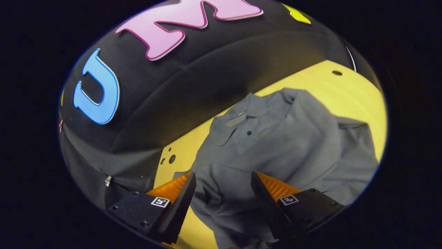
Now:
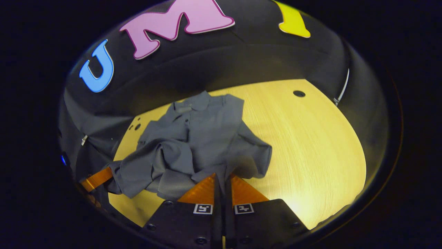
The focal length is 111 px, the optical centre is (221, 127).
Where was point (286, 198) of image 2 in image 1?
out of view
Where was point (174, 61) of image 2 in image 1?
[209, 56]
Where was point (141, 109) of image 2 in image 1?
[170, 137]
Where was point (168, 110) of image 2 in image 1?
[212, 128]
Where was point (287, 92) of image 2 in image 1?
[329, 74]
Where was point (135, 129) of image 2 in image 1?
[169, 162]
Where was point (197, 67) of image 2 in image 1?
[240, 62]
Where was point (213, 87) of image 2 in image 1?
[259, 86]
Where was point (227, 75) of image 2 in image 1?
[272, 67]
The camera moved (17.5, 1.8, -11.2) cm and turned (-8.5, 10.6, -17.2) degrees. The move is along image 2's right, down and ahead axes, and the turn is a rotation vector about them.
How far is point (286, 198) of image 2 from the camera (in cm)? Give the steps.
Same point in image 1: out of view, so can't triangulate
Depth ~ 16.8 cm
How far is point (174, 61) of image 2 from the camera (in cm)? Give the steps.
Same point in image 1: (209, 56)
Lens distortion: too large to triangulate
Depth ~ 32.3 cm
